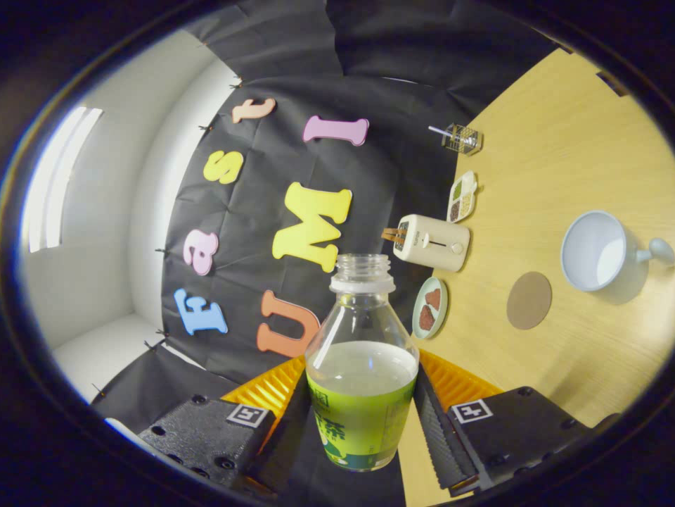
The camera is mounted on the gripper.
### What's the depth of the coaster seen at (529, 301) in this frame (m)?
That's 0.262m.

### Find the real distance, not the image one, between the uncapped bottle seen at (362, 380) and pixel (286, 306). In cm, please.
It's about 85.7cm.

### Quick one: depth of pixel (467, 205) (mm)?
The camera is 520mm from pixel (467, 205).

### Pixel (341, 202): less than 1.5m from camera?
Yep.

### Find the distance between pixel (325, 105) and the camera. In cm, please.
That's 84.9cm.

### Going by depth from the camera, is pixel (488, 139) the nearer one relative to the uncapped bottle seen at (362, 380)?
Nope.

